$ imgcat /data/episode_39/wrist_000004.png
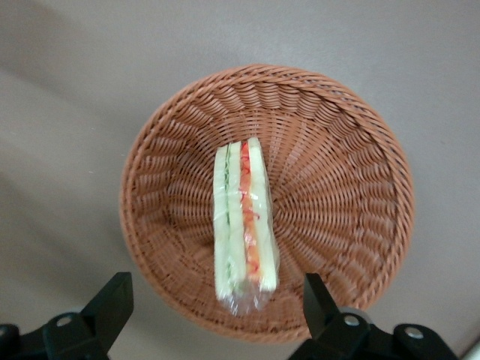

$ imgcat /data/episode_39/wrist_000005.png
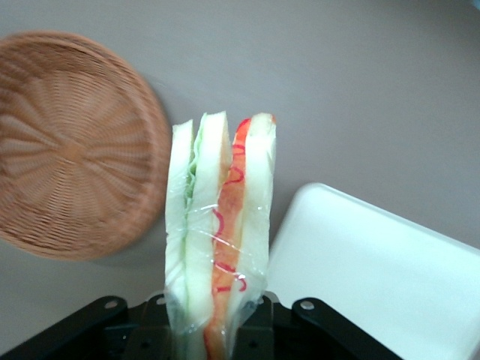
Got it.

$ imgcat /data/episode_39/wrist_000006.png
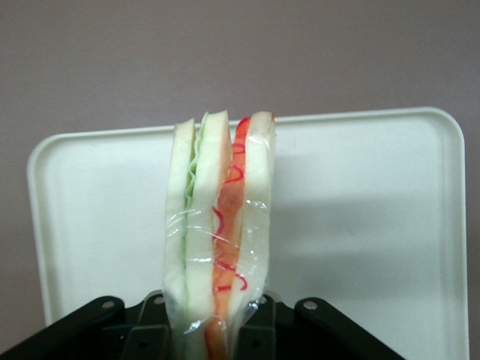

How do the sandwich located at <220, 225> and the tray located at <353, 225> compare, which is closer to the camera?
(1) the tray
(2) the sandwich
2

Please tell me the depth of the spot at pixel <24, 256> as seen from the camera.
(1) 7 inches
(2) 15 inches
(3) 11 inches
3

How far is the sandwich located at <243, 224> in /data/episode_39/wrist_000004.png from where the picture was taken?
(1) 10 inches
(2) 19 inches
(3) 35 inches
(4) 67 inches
1

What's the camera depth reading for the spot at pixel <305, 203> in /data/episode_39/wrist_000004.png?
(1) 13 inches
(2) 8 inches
1

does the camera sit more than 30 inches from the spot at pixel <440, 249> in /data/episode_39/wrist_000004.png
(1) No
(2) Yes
1

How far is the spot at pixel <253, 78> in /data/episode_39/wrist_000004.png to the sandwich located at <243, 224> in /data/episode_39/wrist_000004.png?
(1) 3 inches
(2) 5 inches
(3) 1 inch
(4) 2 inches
2

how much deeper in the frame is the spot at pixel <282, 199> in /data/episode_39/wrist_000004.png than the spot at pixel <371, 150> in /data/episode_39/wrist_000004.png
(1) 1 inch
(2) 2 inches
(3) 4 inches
2

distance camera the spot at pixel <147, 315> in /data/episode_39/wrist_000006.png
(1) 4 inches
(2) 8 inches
1

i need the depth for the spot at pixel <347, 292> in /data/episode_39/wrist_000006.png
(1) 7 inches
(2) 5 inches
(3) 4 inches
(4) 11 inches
4

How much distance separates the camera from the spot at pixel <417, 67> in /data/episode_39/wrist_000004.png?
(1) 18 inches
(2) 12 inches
2

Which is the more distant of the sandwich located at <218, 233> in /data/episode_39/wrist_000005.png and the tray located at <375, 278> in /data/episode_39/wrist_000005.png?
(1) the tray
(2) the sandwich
1

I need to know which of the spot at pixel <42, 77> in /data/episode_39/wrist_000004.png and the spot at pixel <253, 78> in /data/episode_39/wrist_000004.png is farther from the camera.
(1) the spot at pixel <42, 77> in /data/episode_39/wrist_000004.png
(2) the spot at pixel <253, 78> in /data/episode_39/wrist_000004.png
1

